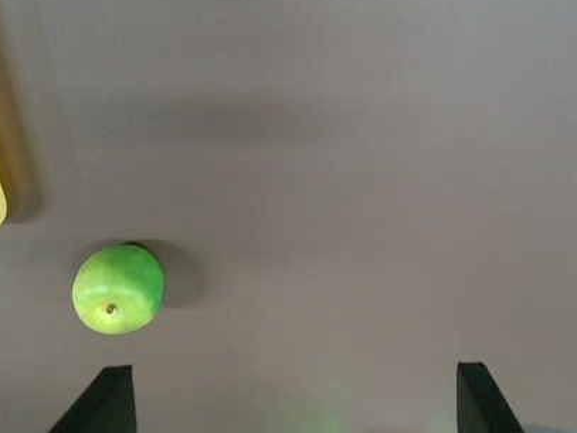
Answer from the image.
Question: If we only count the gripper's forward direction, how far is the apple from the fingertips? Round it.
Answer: 0.32 metres

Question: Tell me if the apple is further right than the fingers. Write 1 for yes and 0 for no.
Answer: 0

